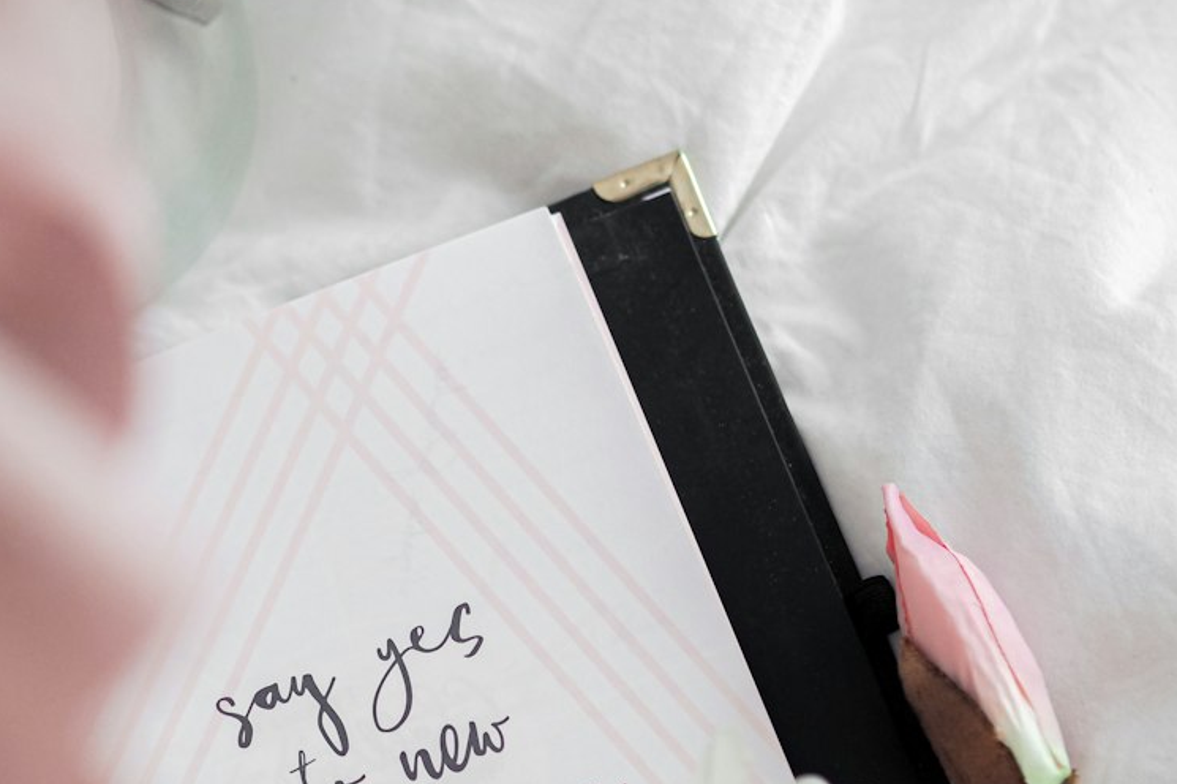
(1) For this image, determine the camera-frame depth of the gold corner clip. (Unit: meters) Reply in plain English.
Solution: Estimated at 0.583 m.
